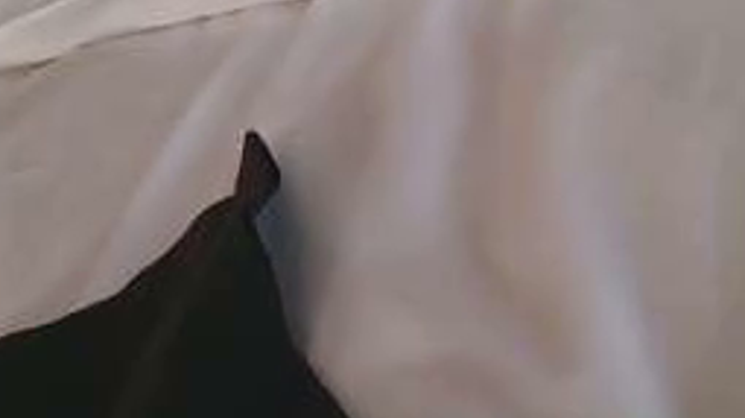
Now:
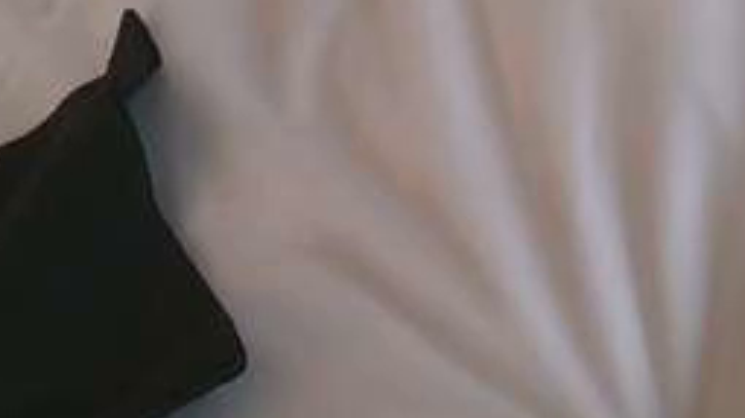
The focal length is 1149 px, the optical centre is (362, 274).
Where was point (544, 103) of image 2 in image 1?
[692, 224]
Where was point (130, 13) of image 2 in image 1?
[251, 134]
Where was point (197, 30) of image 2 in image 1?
[326, 147]
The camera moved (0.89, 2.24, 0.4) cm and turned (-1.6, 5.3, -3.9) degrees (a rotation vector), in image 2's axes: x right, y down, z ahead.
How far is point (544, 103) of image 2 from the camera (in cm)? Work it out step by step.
In image 1: (692, 224)
Lens distortion: small
With the camera's turn undone = (692, 224) rotated by (1.6, -5.3, 3.9) degrees = (584, 212)
Disparity in y = 212 − 103 = 109 px
Pixels from centre = 212 − 274 = -62 px
Depth = (focal length × move down − pixels from centre × move ahead) ÷ disparity = (1149 × 2.24 − (-62) × 0.4) ÷ 109 = (2573.76 − (-24.8)) ÷ 109 = 2598.56 ÷ 109 = 23.8 cm
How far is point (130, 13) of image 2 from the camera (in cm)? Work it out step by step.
In image 1: (251, 134)
Lens distortion: small
With the camera's turn undone = (251, 134) rotated by (1.6, -5.3, 3.9) degrees = (153, 88)
Disparity in y = 88 − 13 = 75 px
Pixels from centre = 88 − 274 = -186 px
Depth = (focal length × move down − pixels from centre × move ahead) ÷ disparity = (1149 × 2.24 − (-186) × 0.4) ÷ 75 = (2573.76 − (-74.4)) ÷ 75 = 2648.16 ÷ 75 = 35.3 cm
